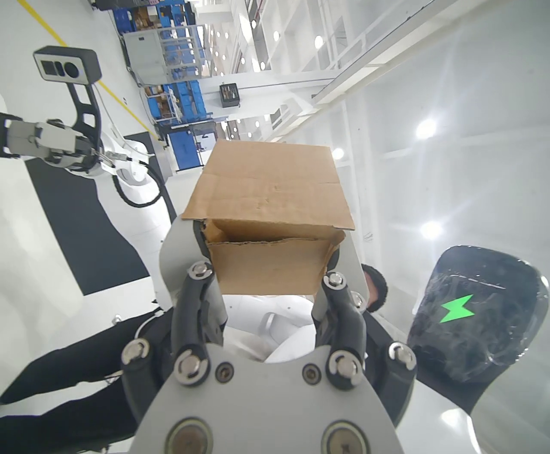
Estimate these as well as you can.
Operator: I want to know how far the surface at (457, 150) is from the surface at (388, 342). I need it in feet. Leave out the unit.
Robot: 19
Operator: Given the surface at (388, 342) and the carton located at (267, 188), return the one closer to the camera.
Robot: surface at (388, 342)
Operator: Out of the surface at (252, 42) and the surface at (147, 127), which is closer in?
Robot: surface at (147, 127)
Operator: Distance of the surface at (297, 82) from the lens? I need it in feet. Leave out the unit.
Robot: 20
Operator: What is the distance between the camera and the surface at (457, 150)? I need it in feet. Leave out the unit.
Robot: 13
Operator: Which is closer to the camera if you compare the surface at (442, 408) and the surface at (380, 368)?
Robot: surface at (380, 368)
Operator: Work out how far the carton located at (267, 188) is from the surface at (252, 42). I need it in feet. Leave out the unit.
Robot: 27
